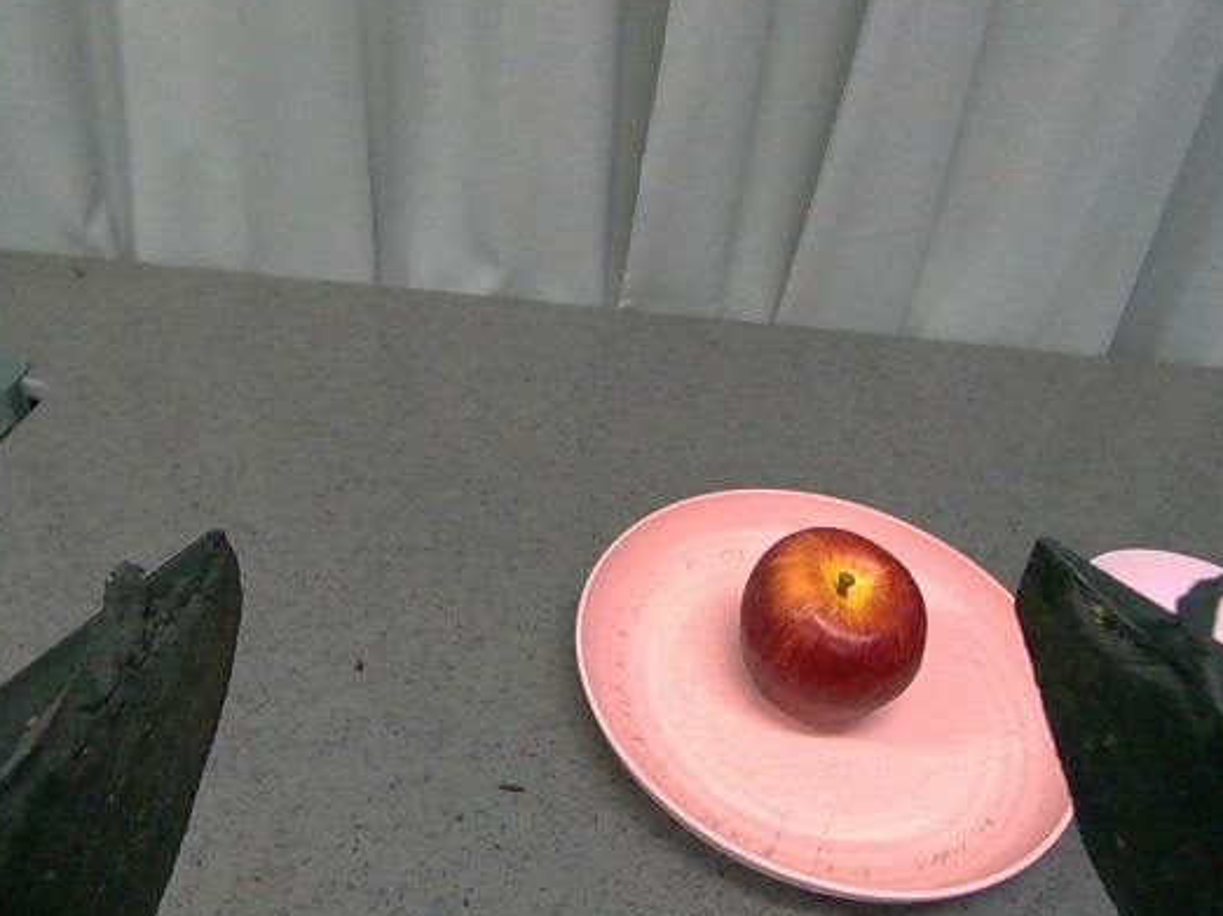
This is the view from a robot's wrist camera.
The real-world width of the apple is close to 0.08 meters.
The segment joining the apple at pixel (830, 605) and the plate at pixel (935, 797) has a length of 0.10 meters.
